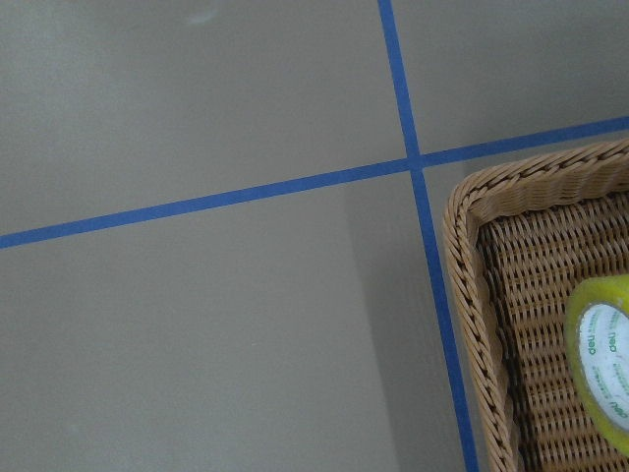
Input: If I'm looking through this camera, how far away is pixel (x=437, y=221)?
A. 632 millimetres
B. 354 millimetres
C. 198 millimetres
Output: B. 354 millimetres
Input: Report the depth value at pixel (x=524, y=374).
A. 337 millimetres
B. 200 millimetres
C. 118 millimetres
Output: A. 337 millimetres
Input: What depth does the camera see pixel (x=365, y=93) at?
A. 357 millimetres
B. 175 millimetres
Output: A. 357 millimetres
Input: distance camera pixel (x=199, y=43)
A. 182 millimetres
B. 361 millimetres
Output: B. 361 millimetres
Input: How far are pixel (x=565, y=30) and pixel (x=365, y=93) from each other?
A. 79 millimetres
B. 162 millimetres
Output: B. 162 millimetres
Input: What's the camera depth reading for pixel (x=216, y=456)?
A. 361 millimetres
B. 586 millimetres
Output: A. 361 millimetres
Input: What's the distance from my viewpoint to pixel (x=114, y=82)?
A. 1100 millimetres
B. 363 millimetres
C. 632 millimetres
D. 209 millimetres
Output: B. 363 millimetres
